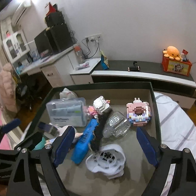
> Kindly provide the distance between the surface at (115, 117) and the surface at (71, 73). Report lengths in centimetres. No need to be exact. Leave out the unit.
107
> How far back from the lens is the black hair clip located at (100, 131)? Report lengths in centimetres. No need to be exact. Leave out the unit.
17
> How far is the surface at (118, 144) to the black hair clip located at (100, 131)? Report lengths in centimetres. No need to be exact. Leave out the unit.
4
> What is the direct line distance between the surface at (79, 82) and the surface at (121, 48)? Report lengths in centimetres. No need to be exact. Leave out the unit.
67
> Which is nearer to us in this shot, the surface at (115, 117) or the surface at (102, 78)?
surface at (115, 117)
